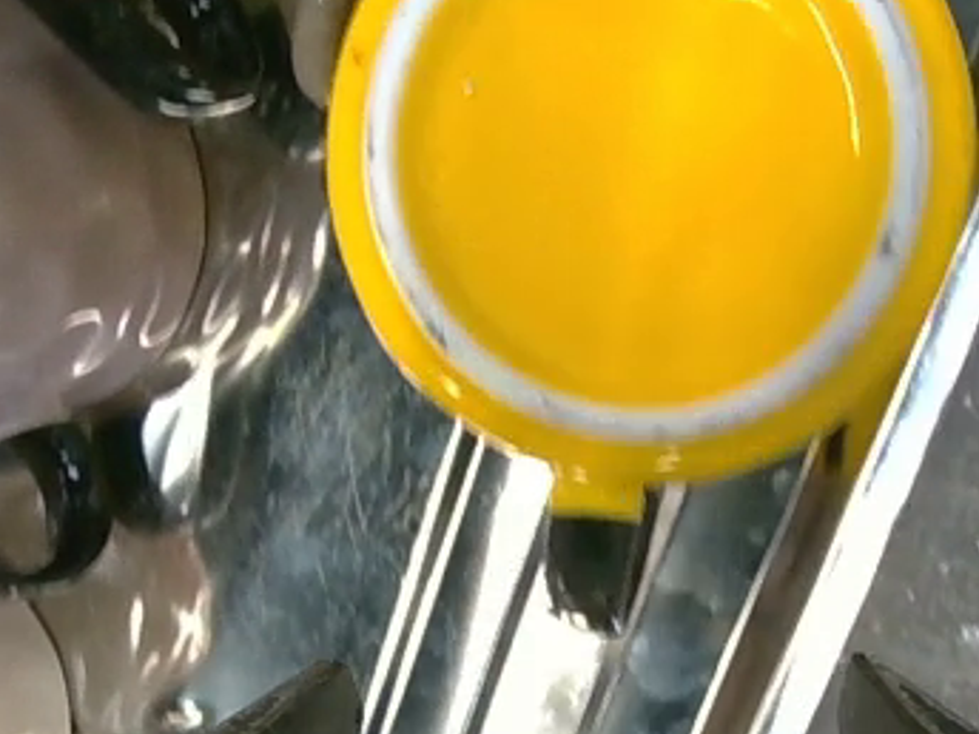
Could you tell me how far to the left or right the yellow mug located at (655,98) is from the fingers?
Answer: 0.8 centimeters right
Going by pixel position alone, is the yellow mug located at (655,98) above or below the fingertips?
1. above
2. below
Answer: 1. above
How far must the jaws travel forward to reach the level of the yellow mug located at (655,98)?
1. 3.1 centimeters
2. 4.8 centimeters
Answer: 2. 4.8 centimeters
